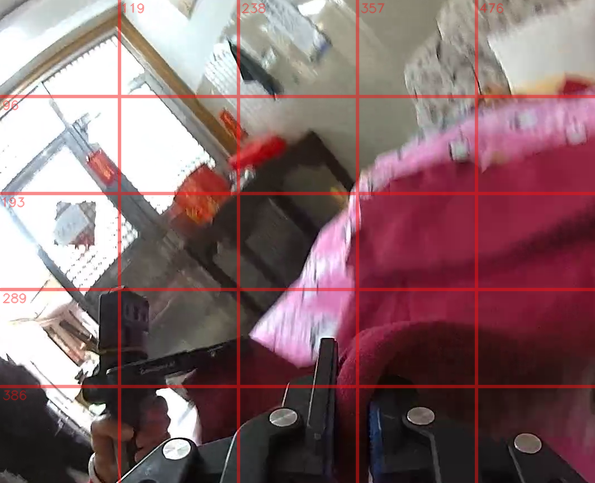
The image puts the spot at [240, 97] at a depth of 89.7 inches.
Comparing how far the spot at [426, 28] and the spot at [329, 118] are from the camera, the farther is the spot at [329, 118].
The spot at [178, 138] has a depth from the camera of 101.4 inches.
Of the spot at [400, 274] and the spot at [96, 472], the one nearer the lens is the spot at [96, 472].
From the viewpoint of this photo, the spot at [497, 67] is 29.3 inches away.
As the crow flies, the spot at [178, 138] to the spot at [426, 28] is 81.2 inches.
